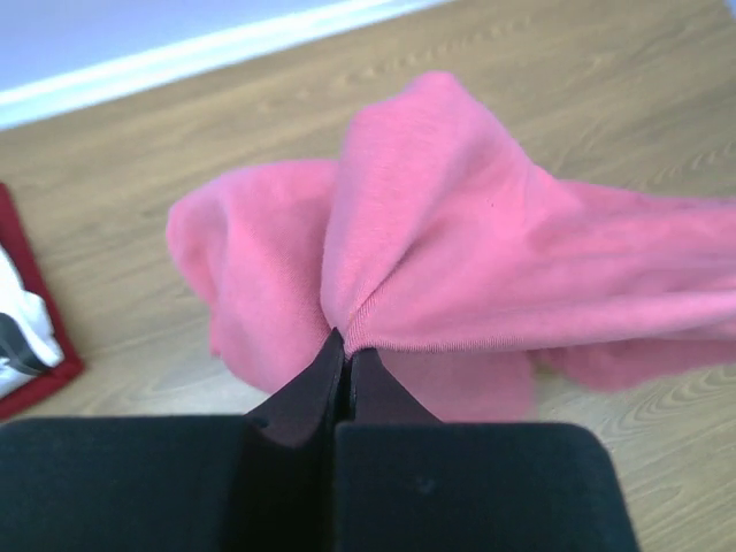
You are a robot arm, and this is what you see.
Operator: Tell me the distance from the viewpoint to the spot at <273, 481>.
Robot: Approximately 0.045 m
Operator: Tell me the distance from the viewpoint to the spot at <190, 316>.
Robot: Approximately 0.438 m
Operator: Tell me the distance from the viewpoint to the spot at <411, 68>.
Robot: Approximately 0.512 m
